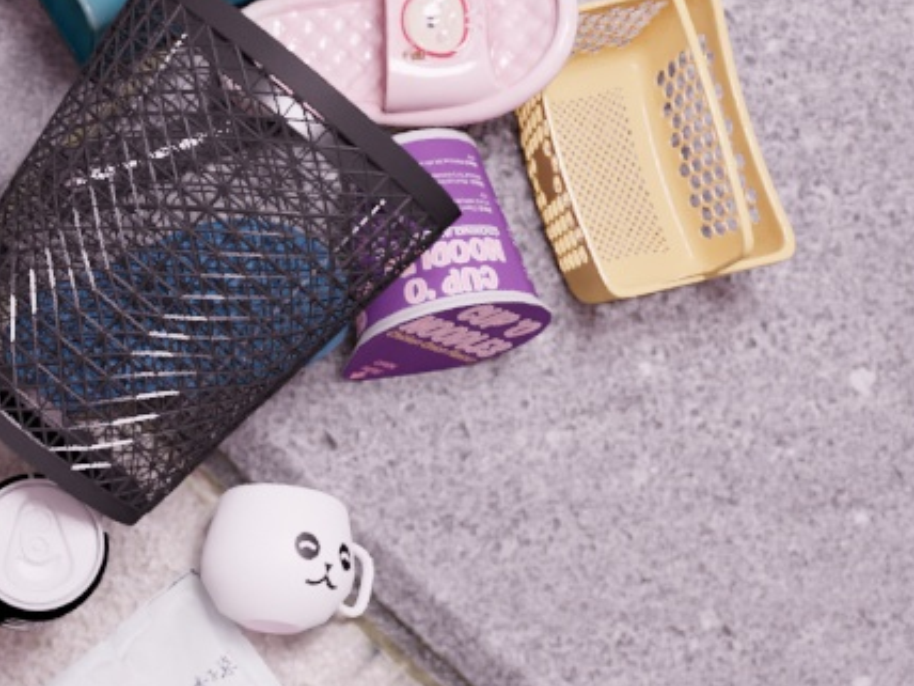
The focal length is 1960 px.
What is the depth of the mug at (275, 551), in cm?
116.5
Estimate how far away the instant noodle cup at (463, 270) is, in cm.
120.5
